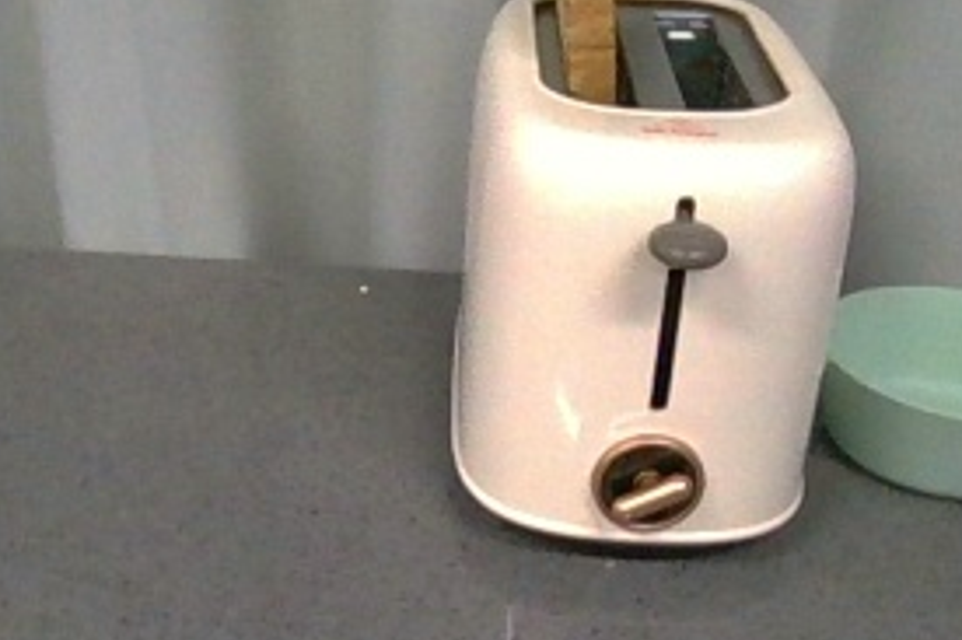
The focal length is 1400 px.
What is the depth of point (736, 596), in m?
0.516
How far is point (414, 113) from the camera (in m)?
0.695
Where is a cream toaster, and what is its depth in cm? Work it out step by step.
Location: (652, 239)
Edge pixels: (466, 252), (836, 282)
Size in pixels = sqrt((836 - 466)^2 + (282 - 252)^2) = 371 px
Physical size ≈ 12.6 cm
Distance from the camera = focal length * physical size / size in pixels = 1400 * 12.6 / 371 = 47.5 cm
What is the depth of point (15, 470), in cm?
58.0
